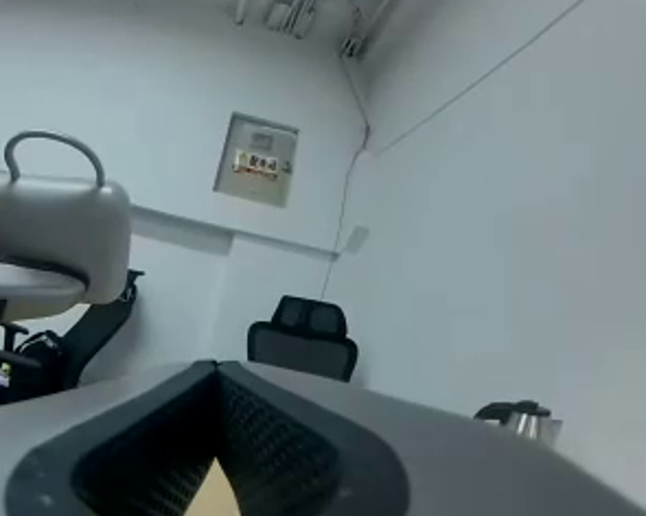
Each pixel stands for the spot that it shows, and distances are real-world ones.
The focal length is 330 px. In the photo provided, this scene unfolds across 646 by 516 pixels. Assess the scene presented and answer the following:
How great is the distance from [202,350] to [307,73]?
1.804m

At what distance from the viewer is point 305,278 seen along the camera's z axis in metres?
1.899

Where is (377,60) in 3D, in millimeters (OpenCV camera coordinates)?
(425, -1265, 2009)

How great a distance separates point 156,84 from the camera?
1563 mm

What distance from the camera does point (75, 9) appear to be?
52.34 inches

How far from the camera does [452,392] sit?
3.786 feet

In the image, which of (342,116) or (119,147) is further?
(342,116)

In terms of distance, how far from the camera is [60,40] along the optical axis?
1.301m

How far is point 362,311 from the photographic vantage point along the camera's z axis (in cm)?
178.6

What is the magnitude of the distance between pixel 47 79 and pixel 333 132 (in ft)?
5.930

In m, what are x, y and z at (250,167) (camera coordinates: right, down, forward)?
(-0.389, -0.508, 1.781)

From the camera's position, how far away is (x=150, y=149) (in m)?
1.551

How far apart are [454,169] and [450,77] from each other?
1.425ft

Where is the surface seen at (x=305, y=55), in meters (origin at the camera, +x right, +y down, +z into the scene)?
(-0.048, -1.316, 1.961)

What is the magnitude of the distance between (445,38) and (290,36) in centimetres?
105.9

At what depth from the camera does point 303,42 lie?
1.967m

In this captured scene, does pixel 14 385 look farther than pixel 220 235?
No

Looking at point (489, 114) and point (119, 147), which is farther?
point (119, 147)

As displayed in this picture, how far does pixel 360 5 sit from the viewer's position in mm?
1748

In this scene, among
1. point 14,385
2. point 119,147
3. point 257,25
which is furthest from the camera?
point 257,25

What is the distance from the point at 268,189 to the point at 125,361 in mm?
1231

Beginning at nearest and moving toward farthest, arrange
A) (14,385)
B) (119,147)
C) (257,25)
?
(14,385)
(119,147)
(257,25)

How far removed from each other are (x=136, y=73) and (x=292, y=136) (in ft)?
3.341
